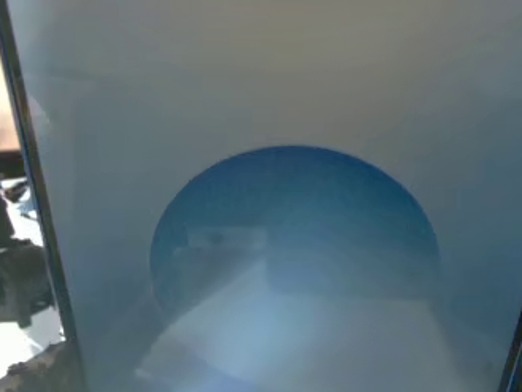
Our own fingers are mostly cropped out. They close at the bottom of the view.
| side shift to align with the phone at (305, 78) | right by 1 millimetre |
